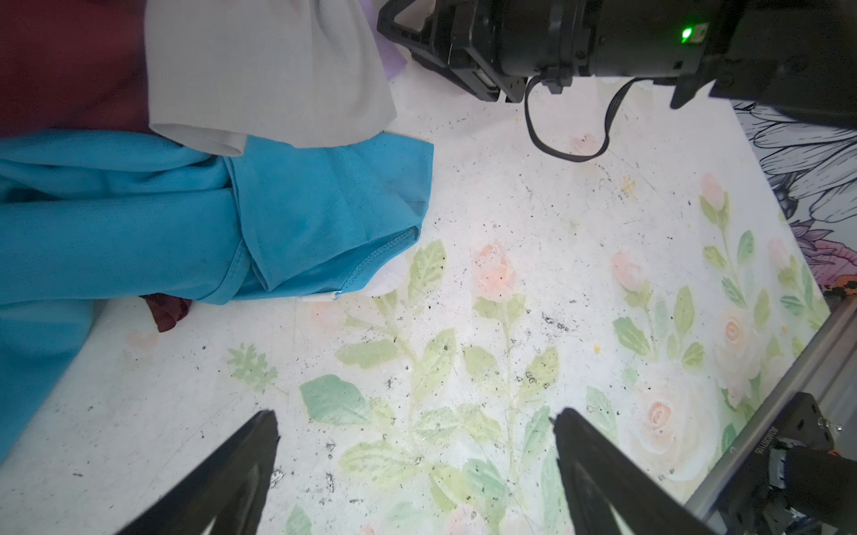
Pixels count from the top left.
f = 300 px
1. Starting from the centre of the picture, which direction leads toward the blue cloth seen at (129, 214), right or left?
left
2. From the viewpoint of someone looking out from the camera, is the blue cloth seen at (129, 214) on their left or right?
left
